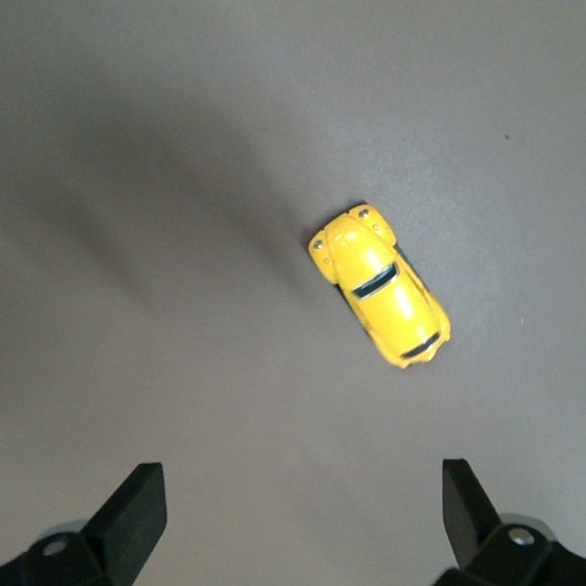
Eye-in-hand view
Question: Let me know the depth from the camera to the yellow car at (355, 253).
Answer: 0.244 m

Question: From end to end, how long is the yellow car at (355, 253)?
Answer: 0.095 m

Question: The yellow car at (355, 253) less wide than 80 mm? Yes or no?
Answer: yes

